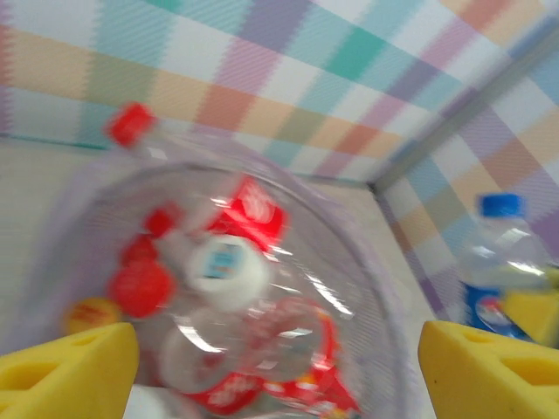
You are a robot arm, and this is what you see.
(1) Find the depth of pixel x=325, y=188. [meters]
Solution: Close to 0.856 m.
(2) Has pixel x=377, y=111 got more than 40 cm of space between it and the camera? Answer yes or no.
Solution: Yes.
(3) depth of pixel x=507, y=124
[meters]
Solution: I'd say 0.758 m.
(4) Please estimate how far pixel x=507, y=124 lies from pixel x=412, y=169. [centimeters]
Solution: approx 24.2 cm
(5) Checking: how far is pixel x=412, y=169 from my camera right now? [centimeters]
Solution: Maybe 93.7 cm.
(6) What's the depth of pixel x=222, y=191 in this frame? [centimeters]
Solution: Estimated at 23.1 cm.
